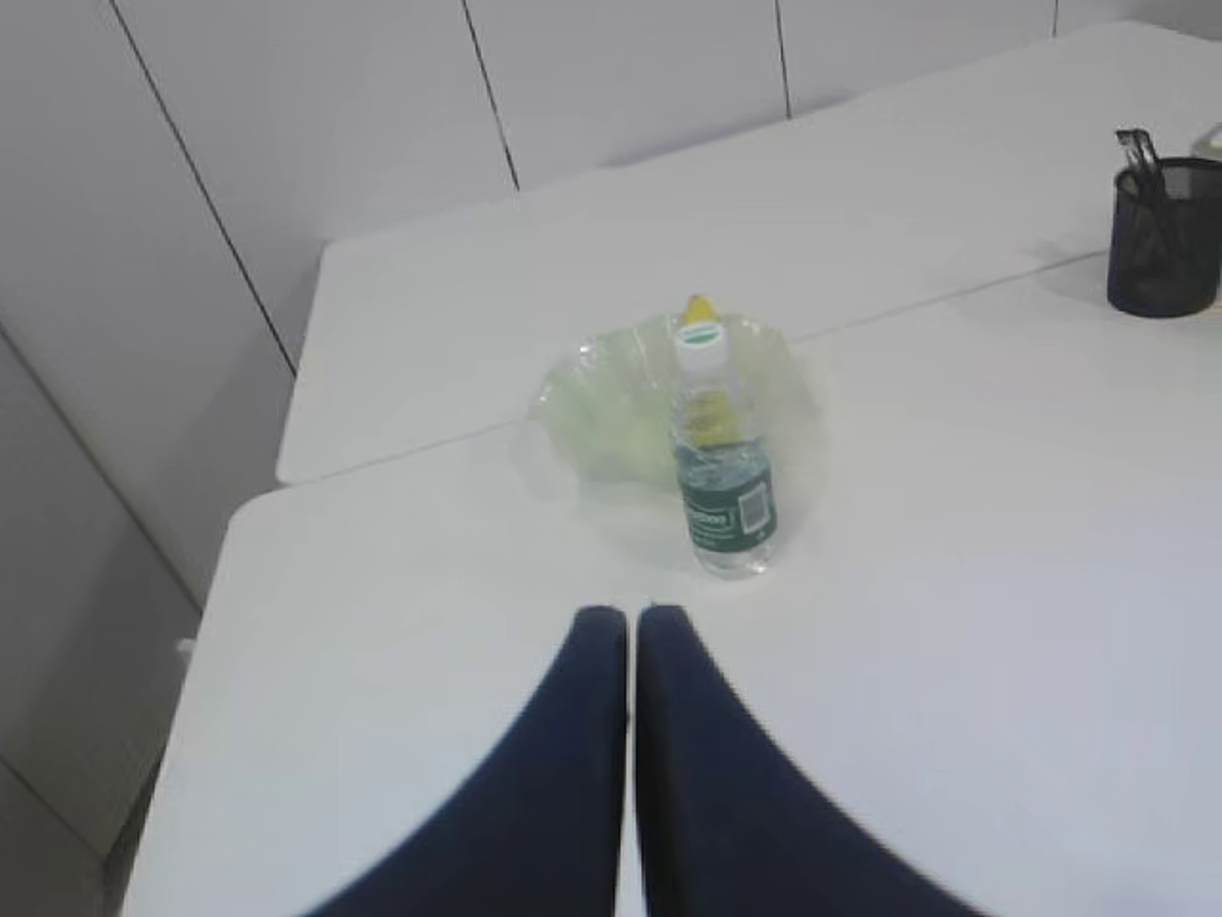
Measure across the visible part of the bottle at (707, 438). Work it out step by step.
Real size ~ 5.1 cm
Edges: (674, 446), (758, 428)
Apparent size = sqrt((758 - 674)**2 + (446 - 428)**2) = 86 px
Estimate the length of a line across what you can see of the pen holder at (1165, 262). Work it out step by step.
Real size ~ 12.7 cm
Edges: (1164, 161), (1164, 316)
Apparent size = 316 - 161 = 155 px
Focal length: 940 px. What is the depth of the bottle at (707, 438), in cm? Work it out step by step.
Depth = focal length * real size / apparent size = 940 * 5.1 / 86 = 55.7 cm
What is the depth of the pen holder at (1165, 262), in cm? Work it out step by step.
Depth = focal length * real size / apparent size = 940 * 12.7 / 155 = 77.0 cm
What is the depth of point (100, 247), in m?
1.242
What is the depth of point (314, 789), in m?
0.559
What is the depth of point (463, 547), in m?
0.711
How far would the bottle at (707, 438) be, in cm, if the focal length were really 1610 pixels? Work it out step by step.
Depth = focal length * real size / apparent size = 1610 * 5.1 / 86 = 95.5 cm
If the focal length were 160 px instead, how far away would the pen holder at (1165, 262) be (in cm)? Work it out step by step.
Depth = focal length * real size / apparent size = 160 * 12.7 / 155 = 13.1 cm
